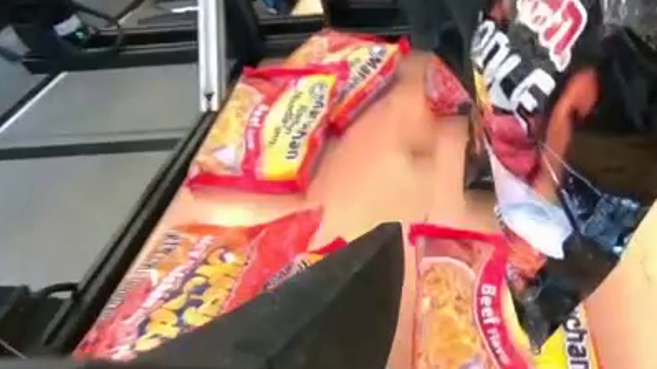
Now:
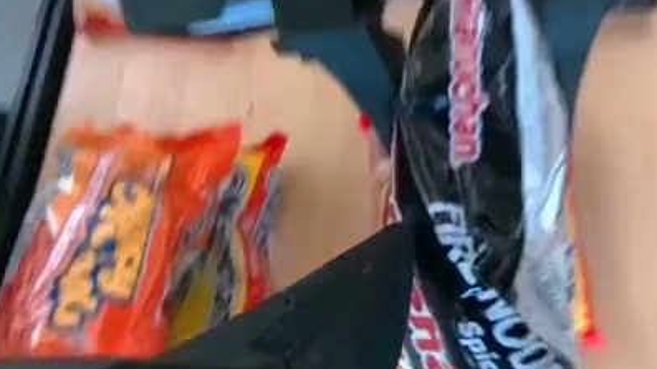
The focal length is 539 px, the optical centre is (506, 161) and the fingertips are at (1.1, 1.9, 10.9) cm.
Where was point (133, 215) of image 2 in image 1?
[224, 271]
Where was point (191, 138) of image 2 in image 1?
[282, 220]
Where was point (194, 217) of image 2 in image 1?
[276, 269]
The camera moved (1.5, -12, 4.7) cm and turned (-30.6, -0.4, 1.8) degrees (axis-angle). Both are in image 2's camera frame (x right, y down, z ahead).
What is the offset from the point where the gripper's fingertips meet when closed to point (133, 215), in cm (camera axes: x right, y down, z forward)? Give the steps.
Match in image 1: (224, 271)
Lens distortion: small
With the camera's turn undone = (224, 271) rotated by (30.6, 0.4, -1.8) degrees = (219, -16)
Shift in y = -16 − 215 = -231 px
Pixels from centre = -16 − 161 = -177 px
Depth = (focal length × move down − pixels from centre × move ahead) / shift = (539 × (-12) − (-177) × 4.7) / (-231) = (-6468 − (-831.9)) / (-231) = -5636.1 / (-231) = 24.4 cm
Right of the camera ≈ -17.1 cm
Down from the camera ≈ 2.5 cm
From the fingertips = (right, down, depth) − fingertips = (-17.1, 2.5, 24.4) − (1.1, 1.9, 10.9) = (-18.2, 0.6, 13.5) cm
Between the fingers? no
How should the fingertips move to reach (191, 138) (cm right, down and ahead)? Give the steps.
Match in image 1: (282, 220)
Lens distortion: small
With the camera's turn undone = (282, 220) rotated by (30.6, 0.4, -1.8) degrees = (264, -75)
Shift in y = -75 − 138 = -213 px
Pixels from centre = -75 − 161 = -236 px
Depth = (focal length × move down − pixels from centre × move ahead) / shift = (539 × (-12) − (-236) × 4.7) / (-213) = (-6468 − (-1109.2)) / (-213) = -5358.8 / (-213) = 25.2 cm
Right of the camera ≈ -14.9 cm
Down from the camera ≈ -1.1 cm
From the fingertips = (right, down, depth) − fingertips = (-14.9, -1.1, 25.2) − (1.1, 1.9, 10.9) = (-16.0, -3.0, 14.3) cm
Between the fingers? no
